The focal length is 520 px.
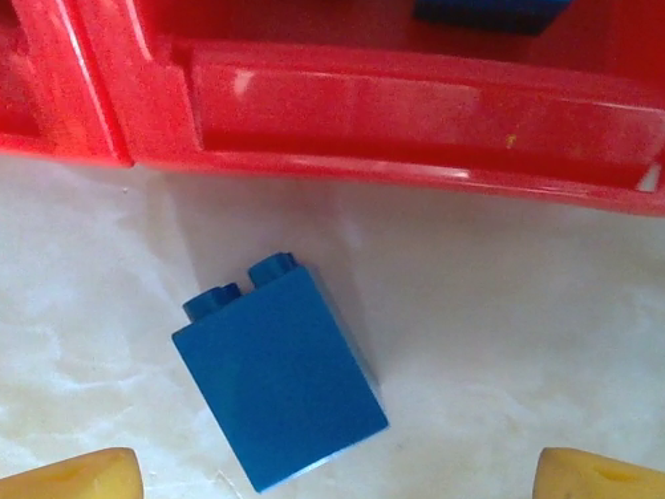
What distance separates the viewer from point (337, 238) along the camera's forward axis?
0.454 feet

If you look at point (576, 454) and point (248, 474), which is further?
point (248, 474)

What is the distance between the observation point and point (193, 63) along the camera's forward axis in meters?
0.092

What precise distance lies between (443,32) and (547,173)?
5.2 cm

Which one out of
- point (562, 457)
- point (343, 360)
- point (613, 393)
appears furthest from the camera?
point (613, 393)

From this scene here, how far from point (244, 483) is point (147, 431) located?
1.17 inches

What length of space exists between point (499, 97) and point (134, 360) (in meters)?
0.110

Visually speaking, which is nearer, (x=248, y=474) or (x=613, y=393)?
(x=248, y=474)

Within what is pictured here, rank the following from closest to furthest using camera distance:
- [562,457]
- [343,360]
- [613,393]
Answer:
[562,457] → [343,360] → [613,393]

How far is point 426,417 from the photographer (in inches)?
5.42

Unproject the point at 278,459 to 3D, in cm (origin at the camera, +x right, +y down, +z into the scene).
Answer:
(-1.1, 4.4, 10.7)

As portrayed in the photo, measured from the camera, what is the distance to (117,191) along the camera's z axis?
0.457 feet

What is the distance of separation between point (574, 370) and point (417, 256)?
0.171 ft

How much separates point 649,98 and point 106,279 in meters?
0.130

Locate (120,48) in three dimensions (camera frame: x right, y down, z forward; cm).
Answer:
(-3.5, -3.3, 8.8)

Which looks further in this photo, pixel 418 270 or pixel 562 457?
pixel 418 270

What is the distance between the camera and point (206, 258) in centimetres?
13.9

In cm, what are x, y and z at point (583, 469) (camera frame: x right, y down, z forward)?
(3.9, 3.4, 7.8)

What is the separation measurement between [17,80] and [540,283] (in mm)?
126

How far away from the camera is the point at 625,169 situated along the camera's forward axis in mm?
102

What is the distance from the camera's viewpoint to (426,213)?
13.8cm

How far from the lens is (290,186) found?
0.139m

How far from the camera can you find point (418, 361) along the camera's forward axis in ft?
0.452
